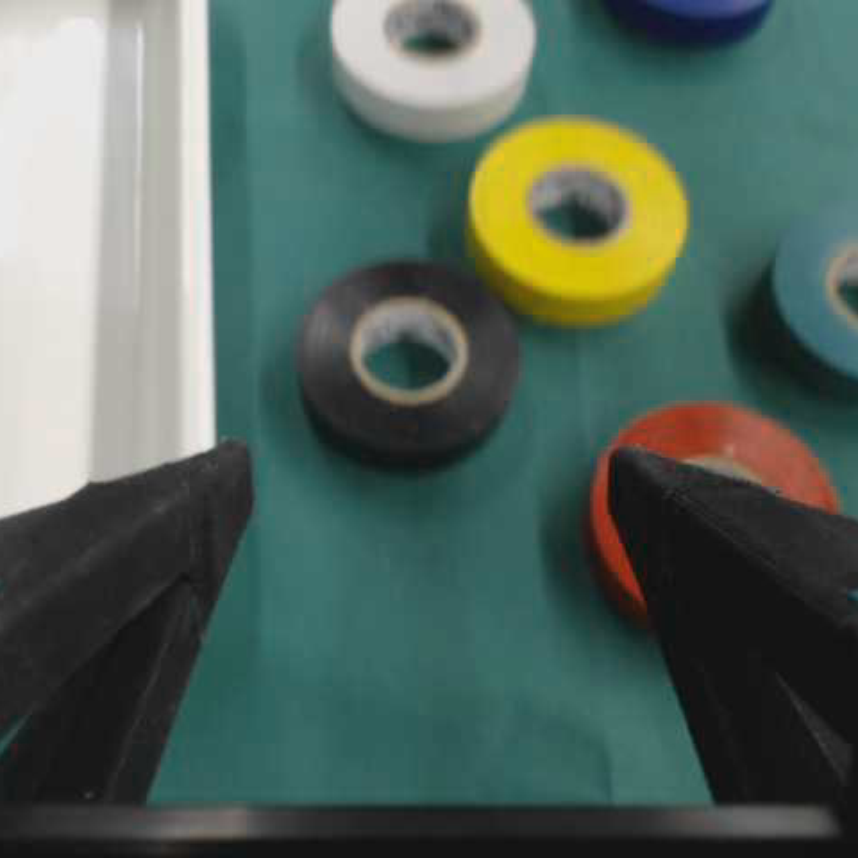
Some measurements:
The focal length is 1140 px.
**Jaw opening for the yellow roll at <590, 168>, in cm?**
7 cm.

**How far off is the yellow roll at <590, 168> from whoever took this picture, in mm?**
395 mm.

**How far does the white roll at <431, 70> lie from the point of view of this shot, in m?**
0.41 m.

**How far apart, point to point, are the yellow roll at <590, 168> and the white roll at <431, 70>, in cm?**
7 cm.

